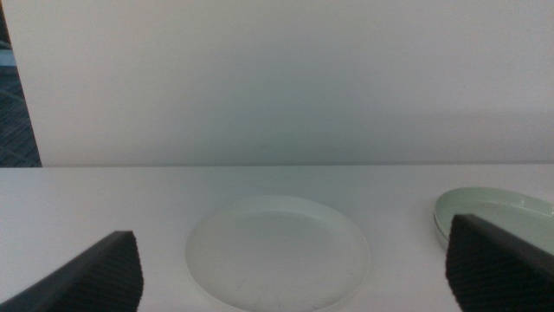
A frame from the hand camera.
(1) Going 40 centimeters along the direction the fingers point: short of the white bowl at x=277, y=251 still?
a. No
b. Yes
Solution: a. No
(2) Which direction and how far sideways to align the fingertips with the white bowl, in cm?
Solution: Left by 0.4 centimeters.
